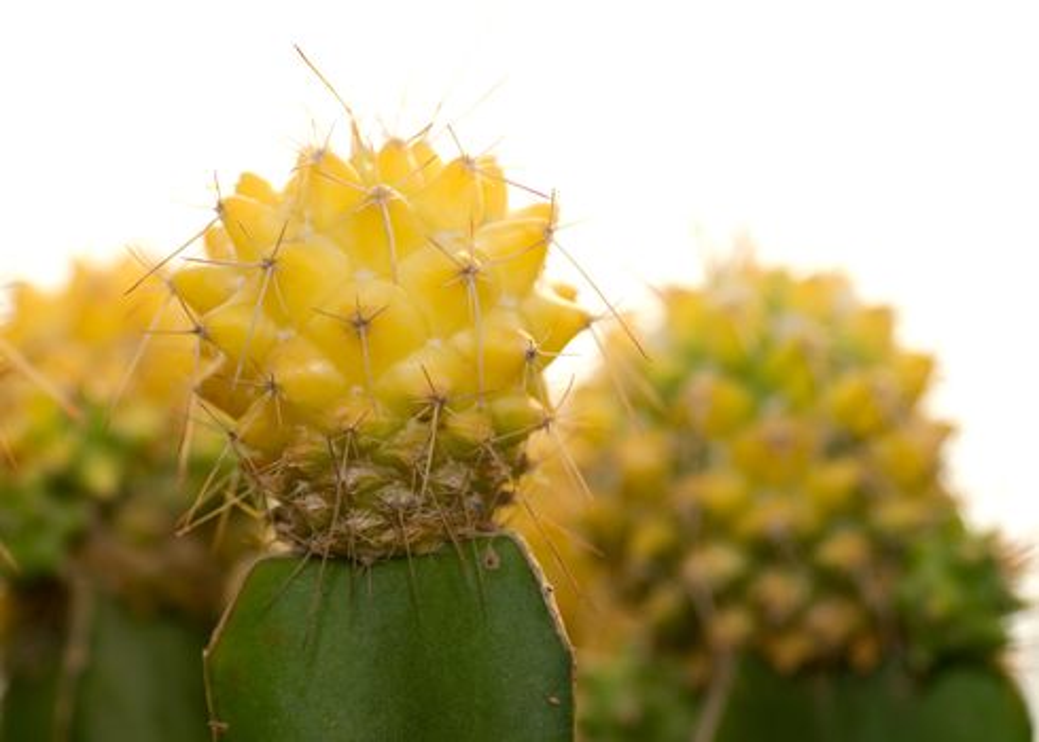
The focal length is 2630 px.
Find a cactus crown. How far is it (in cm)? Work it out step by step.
Pixel: (783, 484)
Edge pixels: (618, 344), (991, 654)
Size in pixels = √((991 - 618)² + (654 - 344)²) = 485 px
Physical size ≈ 5.0 cm
Depth = focal length × physical size / size in pixels = 2630 × 5.0 / 485 = 27.1 cm
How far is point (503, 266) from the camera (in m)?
0.213
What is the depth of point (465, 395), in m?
0.210
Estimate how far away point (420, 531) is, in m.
0.212
